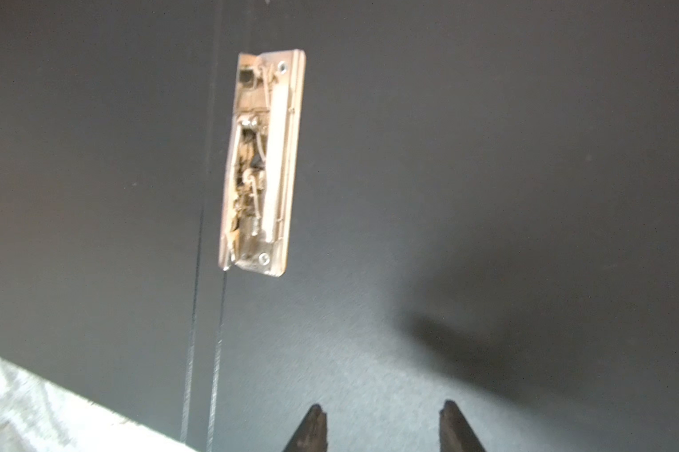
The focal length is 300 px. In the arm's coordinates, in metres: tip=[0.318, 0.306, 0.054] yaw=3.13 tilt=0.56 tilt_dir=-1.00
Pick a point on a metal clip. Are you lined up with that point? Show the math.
Metal clip: pixel (269, 86)
Spot straight below the gripper: (404, 371)
Error right in the picture ≈ -0.062 m
Error up in the picture ≈ 0.124 m
Picture right, in the arm's axes = (cos(yaw), sin(yaw)) = (cos(3.13), sin(3.13)) = (-1.000, 0.012)
Picture up, in the arm's axes = (-sin(yaw), cos(yaw)) = (-0.012, -1.000)
Move = error right * picture right + error up * picture up = -0.062 * (-1.000, 0.012) + 0.124 * (-0.012, -1.000) = (0.061, -0.125) m
New position = tip + move = (0.318, 0.306) + (0.061, -0.125) = (0.379, 0.181) m
Distance to move = sqrt(0.061^2 + (-0.125)^2) = 0.139 m
Lined up (within 0.02 m)? 0.139 >= 0.02, so no
